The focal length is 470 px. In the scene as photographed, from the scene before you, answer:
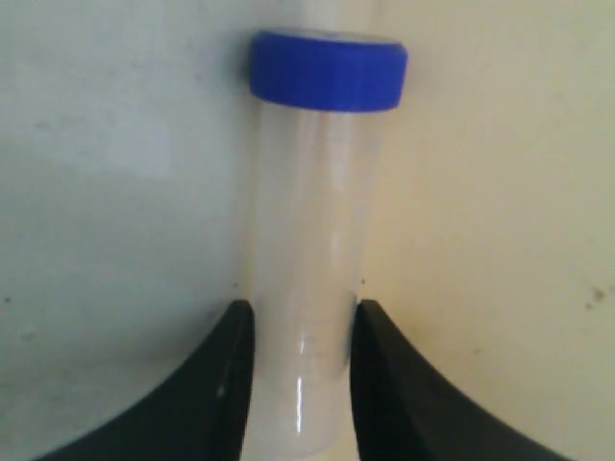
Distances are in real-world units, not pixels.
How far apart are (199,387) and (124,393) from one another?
0.144 feet

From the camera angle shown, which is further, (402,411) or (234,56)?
(234,56)

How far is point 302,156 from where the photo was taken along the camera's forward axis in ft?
0.332

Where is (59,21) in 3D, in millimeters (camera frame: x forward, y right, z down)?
(83, -43, -33)

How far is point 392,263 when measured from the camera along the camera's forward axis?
0.121 m

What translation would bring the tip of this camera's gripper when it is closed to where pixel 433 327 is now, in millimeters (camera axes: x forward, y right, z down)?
(2, 33, -2)

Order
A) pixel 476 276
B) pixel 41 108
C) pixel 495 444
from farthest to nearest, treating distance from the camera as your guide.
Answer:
pixel 476 276 → pixel 41 108 → pixel 495 444

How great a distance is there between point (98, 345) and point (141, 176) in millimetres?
39

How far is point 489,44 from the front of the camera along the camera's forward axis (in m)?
0.102

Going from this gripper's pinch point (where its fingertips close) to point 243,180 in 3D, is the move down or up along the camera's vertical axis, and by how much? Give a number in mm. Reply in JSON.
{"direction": "up", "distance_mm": 39}

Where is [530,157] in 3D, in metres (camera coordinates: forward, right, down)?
(0.109, 0.051, -0.012)

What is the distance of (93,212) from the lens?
0.313ft

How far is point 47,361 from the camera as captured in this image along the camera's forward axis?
0.100 metres

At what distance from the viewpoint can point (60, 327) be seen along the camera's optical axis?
10.0cm

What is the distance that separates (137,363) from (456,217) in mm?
83

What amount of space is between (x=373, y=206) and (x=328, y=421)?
0.061m

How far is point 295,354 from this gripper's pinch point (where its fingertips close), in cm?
0.5

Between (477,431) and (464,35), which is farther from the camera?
(464,35)

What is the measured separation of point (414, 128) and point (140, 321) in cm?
7.6

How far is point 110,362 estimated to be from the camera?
0.107 metres

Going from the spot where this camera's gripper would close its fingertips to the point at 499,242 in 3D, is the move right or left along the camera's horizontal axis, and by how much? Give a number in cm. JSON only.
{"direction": "right", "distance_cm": 4.7}

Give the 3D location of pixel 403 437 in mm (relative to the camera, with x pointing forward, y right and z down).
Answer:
(68, 14, 33)

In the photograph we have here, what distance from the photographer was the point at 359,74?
0.089 m

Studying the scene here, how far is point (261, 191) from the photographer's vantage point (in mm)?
109

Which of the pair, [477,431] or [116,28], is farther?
[116,28]

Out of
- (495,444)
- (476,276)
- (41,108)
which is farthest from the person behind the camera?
(476,276)

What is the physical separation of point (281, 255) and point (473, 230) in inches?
1.85
